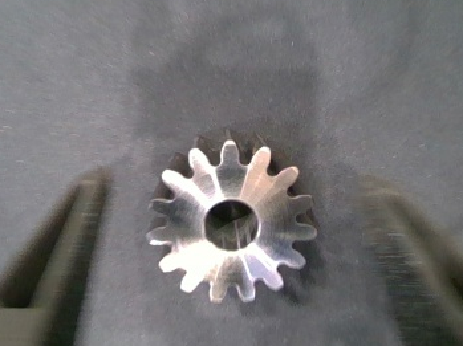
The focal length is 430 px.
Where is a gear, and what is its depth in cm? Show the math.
Position in the image: (230, 232)
Opposite edges: (200, 150), (256, 280)
Size in pixels = √((256 − 200)² + (280 − 150)²) = 142 px
Actual size ≈ 4.2 cm
Distance = focal length × actual size ÷ size in pixels = 430 × 4.2 ÷ 142 = 12.7 cm
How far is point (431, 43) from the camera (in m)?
0.139
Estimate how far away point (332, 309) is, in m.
0.165
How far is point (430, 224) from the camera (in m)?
0.100
